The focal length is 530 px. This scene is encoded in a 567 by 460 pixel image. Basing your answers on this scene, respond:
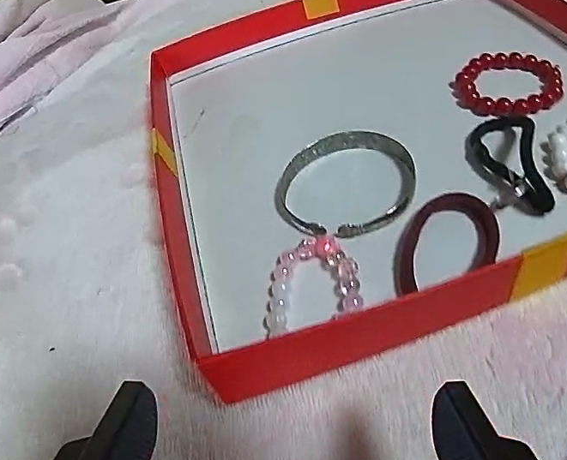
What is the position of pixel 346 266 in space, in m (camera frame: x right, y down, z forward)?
(0.024, 0.014, 0.201)

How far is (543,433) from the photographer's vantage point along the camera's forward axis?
148mm

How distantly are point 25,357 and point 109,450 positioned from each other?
0.547 feet

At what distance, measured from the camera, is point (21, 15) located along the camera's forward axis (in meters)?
0.484

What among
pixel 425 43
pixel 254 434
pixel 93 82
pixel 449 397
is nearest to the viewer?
pixel 449 397

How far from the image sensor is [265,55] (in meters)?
0.356

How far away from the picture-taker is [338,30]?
14.05 inches

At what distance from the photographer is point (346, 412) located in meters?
0.172

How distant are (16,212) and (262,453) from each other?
0.234 meters

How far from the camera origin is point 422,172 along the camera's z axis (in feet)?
0.777

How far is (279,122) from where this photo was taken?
29.2 centimetres

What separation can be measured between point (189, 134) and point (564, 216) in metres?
0.213

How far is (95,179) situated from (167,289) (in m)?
0.113

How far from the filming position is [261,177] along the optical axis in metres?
0.261

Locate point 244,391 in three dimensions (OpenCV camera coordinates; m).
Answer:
(-0.014, 0.056, 0.177)

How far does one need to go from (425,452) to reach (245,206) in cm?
14.1

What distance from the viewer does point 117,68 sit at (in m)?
0.451

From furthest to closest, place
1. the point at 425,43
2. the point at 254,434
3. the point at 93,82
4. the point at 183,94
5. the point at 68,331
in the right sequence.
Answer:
1. the point at 93,82
2. the point at 183,94
3. the point at 425,43
4. the point at 68,331
5. the point at 254,434

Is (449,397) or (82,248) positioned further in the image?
(82,248)

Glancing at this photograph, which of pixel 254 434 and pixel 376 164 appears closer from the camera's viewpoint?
pixel 254 434

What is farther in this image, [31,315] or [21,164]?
[21,164]

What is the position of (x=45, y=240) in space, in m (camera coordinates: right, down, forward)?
(-0.138, 0.005, 0.284)

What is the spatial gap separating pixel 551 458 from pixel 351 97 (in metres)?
0.218
